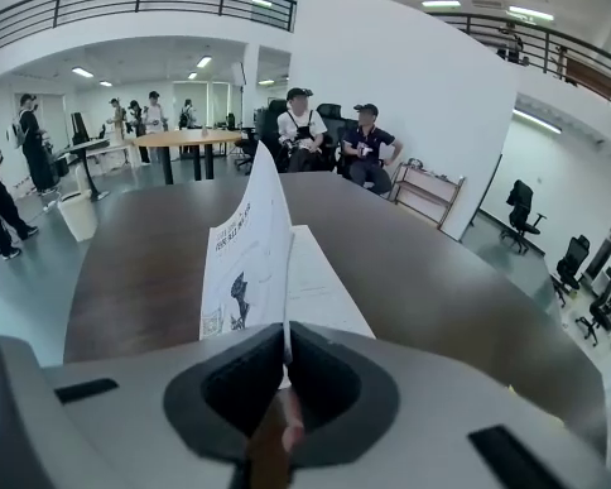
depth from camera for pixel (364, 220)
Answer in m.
0.460 m or so.

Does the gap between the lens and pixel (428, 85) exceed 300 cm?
nope

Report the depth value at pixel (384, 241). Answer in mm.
Estimated at 396 mm.

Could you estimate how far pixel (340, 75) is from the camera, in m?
Pixel (340, 75) sits about 2.305 m away.

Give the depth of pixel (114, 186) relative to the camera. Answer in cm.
Estimated at 204.2 cm.

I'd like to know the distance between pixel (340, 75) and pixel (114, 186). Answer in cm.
Around 395.4 cm.

